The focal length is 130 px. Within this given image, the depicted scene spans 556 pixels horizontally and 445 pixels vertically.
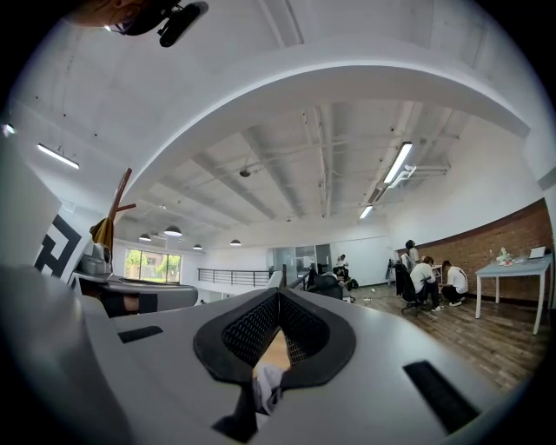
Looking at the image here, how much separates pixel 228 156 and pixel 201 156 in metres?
0.620

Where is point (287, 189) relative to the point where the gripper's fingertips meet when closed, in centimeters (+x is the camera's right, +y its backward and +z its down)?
(21.1, -383.0, -113.6)

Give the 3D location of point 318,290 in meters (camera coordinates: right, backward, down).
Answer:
(0.458, -1.454, 0.804)

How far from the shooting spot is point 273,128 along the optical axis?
203.9 cm

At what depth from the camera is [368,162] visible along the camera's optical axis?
266.6 centimetres

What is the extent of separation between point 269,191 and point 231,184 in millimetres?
1200

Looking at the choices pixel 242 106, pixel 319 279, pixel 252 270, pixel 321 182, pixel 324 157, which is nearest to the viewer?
pixel 242 106

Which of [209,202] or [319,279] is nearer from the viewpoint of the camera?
[319,279]

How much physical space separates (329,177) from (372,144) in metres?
1.247

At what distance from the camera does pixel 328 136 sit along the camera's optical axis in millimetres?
1998

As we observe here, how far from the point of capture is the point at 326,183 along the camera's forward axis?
327.5 cm

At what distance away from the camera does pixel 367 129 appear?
6.135 ft

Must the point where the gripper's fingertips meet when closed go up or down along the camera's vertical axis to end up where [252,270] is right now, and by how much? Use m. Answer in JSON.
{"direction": "down", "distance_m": 2.219}

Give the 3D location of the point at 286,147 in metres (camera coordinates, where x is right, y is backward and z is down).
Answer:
(0.119, -2.471, -1.588)

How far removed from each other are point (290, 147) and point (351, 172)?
179.1 centimetres

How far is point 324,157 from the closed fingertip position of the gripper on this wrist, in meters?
2.949

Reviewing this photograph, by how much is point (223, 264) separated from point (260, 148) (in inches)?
228.93

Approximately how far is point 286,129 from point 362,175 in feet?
7.958

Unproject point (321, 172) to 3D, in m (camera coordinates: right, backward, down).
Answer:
(1.053, -3.193, -1.346)

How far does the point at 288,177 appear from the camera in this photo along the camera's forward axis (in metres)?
3.440

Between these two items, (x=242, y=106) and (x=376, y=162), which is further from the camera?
(x=376, y=162)

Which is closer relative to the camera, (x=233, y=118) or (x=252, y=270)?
(x=233, y=118)

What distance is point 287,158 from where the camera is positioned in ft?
9.105

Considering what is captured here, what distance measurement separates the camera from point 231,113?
1.947 ft

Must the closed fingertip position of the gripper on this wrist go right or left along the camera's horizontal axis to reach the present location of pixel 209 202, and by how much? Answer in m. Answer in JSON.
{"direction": "left", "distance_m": 2.491}

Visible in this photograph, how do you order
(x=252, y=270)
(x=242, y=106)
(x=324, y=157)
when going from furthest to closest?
(x=252, y=270) → (x=324, y=157) → (x=242, y=106)

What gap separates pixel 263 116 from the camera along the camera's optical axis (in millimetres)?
637
